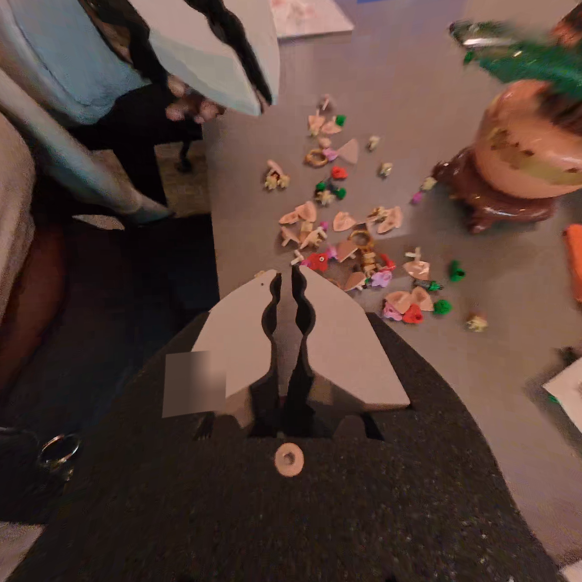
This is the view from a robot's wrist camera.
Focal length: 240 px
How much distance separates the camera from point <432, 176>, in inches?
8.7 in.

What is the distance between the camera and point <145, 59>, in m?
0.131 m.

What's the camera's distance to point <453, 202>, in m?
0.211 m.

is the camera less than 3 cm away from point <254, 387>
No.

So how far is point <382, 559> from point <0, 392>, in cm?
24.4 cm.

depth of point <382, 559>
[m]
0.038 m.

